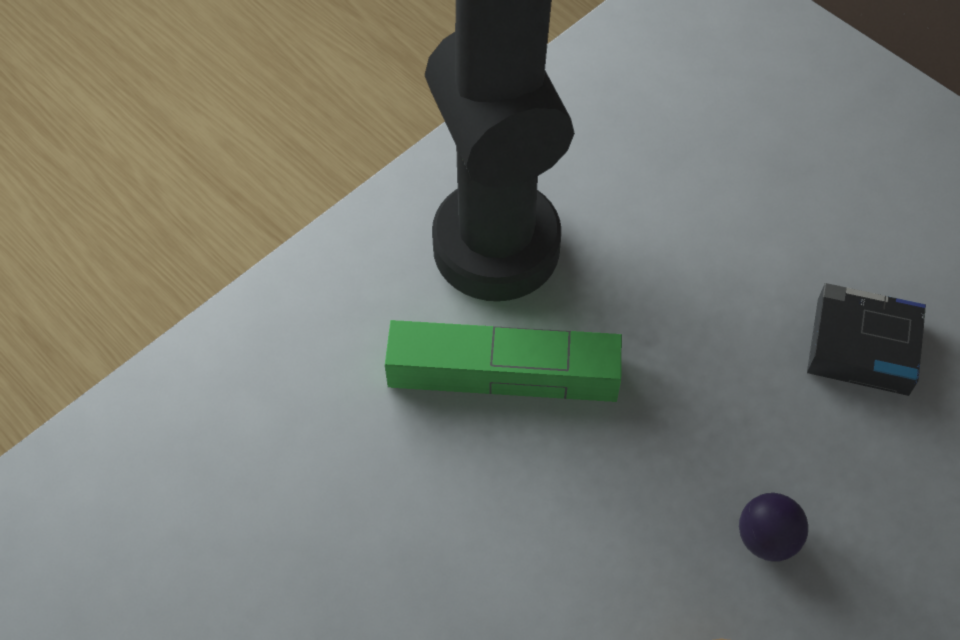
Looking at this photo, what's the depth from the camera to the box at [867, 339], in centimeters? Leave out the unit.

100.6

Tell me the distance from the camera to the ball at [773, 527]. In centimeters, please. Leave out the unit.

90.2

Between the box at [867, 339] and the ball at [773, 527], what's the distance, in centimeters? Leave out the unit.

19.6

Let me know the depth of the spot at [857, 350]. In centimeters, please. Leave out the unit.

100.1

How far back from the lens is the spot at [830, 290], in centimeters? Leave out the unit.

103.0

